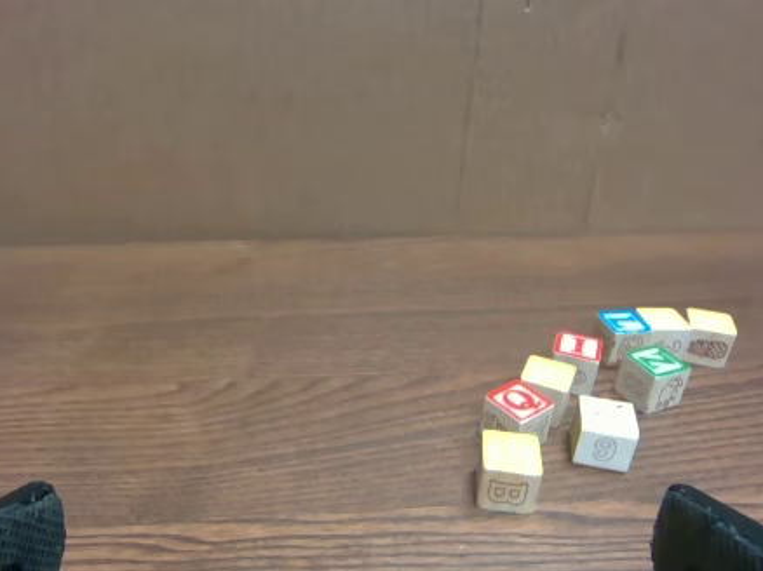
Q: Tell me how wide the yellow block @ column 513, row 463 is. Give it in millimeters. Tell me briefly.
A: Around 30 mm, I'd say.
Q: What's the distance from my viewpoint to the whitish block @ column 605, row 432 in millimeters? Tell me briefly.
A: About 313 mm.
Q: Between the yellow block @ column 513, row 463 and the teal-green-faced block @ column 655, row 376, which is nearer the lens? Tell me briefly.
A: The yellow block is nearer the lens.
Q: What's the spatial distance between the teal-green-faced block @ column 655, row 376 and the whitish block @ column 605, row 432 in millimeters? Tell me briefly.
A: Best guess: 71 mm.
